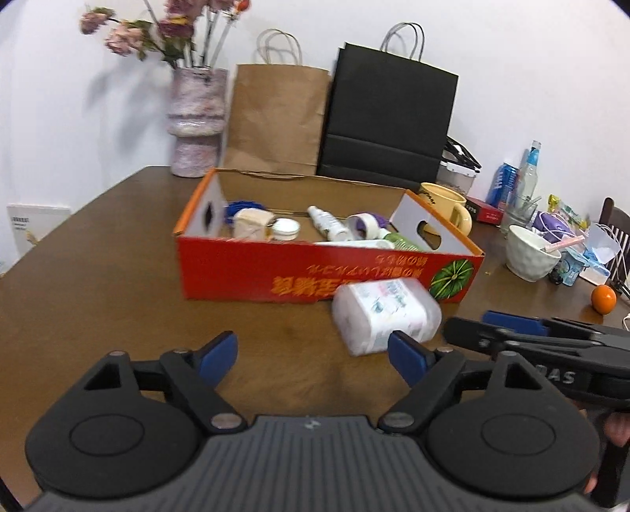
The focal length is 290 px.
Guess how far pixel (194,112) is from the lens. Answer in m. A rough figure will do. Approximately 0.49 m.
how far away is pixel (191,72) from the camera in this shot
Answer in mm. Approximately 441 mm.
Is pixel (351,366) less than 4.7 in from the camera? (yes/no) No.
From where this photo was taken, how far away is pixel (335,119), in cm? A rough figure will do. Approximately 52 cm.
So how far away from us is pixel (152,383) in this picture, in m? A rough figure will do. Approximately 0.08 m.
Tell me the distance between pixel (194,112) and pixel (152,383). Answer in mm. Approximately 554 mm.
